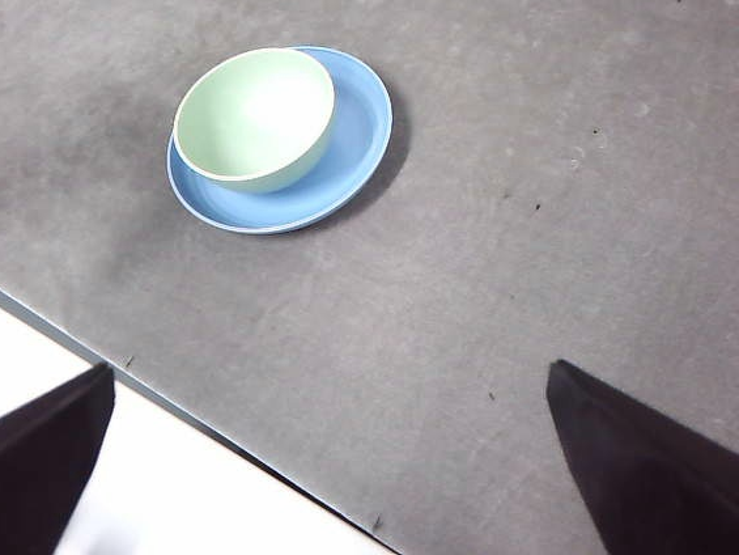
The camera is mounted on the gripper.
Suppose the left side of the image were blacked out. Would the bowl at column 255, row 119 be hidden? yes
The bowl at column 255, row 119 should sit in the middle of the final image. Trimming is not allowed, only adding canvas: which side, left or right? left
